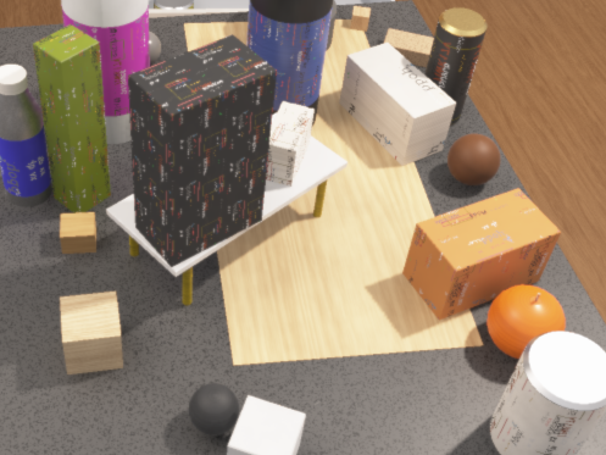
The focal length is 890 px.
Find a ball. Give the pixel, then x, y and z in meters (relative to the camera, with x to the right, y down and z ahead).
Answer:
[473,159], at (0.181, -0.073, 0.960)

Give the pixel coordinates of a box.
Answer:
(200, 146)

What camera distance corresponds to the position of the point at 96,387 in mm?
772

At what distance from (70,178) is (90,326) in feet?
0.605

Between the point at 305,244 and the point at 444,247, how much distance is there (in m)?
0.153

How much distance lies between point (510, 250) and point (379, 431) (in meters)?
0.207

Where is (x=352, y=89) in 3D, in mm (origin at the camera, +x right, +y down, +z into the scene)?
(58, -160, 1040)

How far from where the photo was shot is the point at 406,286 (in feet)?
2.916

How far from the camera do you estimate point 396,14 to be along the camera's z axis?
1.225 meters

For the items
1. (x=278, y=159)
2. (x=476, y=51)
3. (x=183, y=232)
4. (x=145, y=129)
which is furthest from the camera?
(x=476, y=51)

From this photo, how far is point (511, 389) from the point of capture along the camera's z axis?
73.1 cm

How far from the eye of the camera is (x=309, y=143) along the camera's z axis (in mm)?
909

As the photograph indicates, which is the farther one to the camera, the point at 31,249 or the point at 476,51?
the point at 476,51

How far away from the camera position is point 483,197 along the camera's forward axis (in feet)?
3.249

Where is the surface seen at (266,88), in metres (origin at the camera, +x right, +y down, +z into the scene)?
(-0.029, -0.111, 0.711)

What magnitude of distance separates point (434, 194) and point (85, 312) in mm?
413

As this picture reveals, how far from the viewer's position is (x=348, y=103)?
1.059 meters

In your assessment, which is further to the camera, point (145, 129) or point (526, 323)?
point (526, 323)

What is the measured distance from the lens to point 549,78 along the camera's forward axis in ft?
8.401
